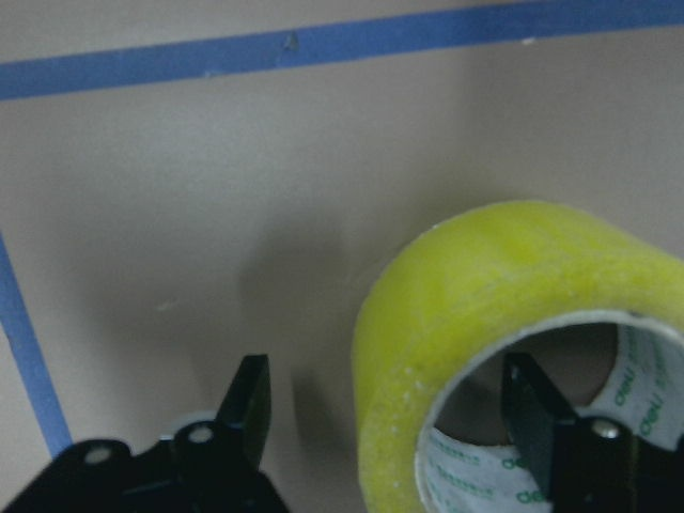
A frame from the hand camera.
Prompt: Say the depth of point (565, 96). (in m)
Response: about 0.148 meters

Prompt: Say the depth of point (445, 63). (in m)
Response: about 0.144 meters

Prompt: Say the depth of point (64, 339). (in m)
Response: about 0.168 meters

Prompt: Say the depth of point (337, 313). (in m)
Response: about 0.168 meters

Prompt: Say the depth of point (248, 480). (in m)
Response: about 0.084 meters

Prompt: Say the depth of point (402, 341). (in m)
Response: about 0.122 meters

Prompt: How far away does point (250, 63) sit from the point where this was shot? (in m)
Response: about 0.142 meters

